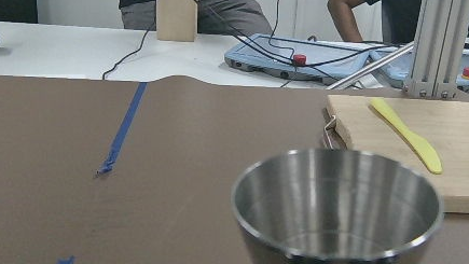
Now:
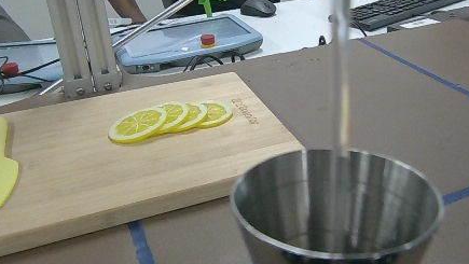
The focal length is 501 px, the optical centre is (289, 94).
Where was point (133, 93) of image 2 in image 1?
out of view
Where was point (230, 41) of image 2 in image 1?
out of view
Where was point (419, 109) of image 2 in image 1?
out of view
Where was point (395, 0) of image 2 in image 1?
out of view
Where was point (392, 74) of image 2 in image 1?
out of view
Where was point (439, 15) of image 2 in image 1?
out of view
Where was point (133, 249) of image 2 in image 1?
out of view
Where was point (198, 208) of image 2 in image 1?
out of view
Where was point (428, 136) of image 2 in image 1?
out of view
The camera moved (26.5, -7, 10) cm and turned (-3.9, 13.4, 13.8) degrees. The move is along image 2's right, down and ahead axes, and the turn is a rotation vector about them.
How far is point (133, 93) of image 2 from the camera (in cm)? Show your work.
Same point in image 1: out of view, so can't triangulate
Depth ≈ 59.4 cm
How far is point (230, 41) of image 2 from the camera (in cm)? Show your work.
Same point in image 1: out of view, so can't triangulate
Depth ≈ 105.3 cm
